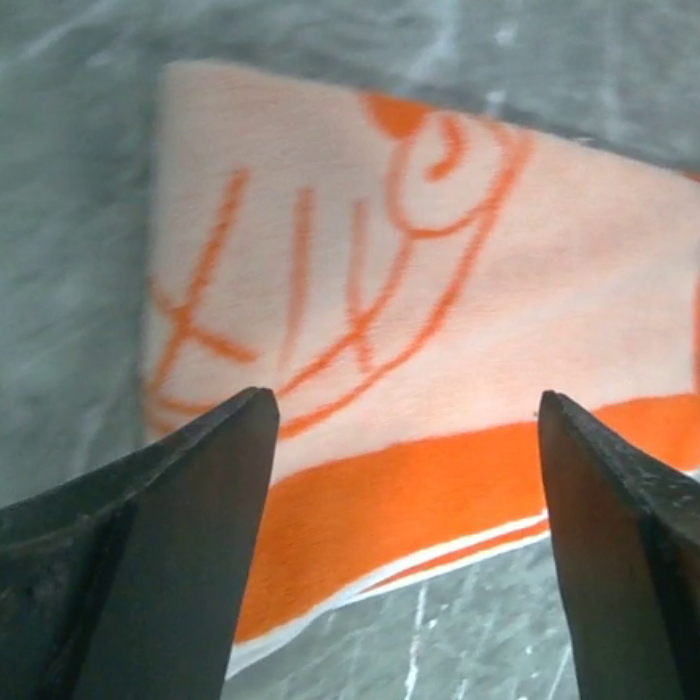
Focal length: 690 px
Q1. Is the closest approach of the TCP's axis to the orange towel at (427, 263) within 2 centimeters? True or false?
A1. false

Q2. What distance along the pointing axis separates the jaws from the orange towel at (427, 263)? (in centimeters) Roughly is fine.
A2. 10 centimeters

